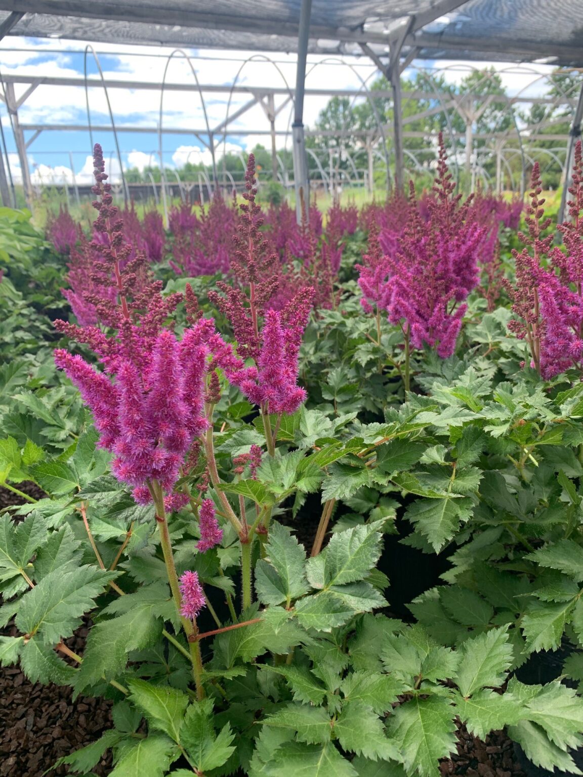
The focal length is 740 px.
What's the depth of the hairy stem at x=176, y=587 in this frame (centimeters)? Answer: 67.9 cm.
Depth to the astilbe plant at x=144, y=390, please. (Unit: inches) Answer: 25.0 in.
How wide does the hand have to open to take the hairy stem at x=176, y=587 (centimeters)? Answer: 0.7 cm.
